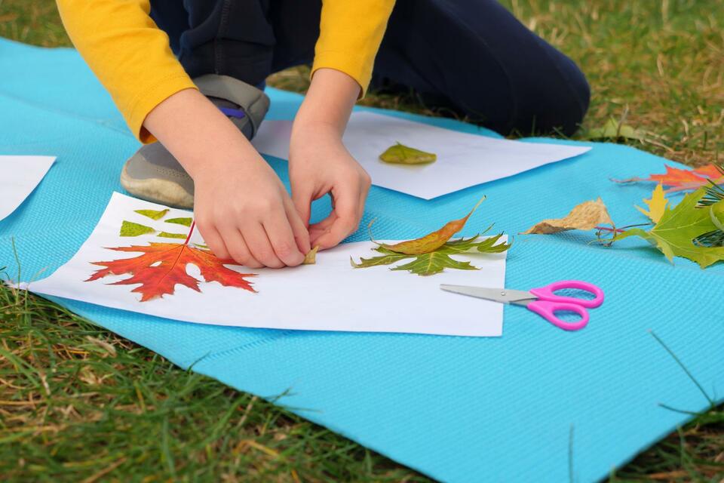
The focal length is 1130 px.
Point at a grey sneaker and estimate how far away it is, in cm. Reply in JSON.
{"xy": [166, 169], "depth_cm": 85.5}
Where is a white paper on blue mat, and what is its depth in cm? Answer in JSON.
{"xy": [286, 287], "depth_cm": 72.3}
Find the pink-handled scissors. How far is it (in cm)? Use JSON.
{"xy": [542, 299], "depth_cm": 70.2}
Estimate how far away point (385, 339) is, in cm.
68.0
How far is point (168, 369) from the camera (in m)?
0.67
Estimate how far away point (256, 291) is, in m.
0.72
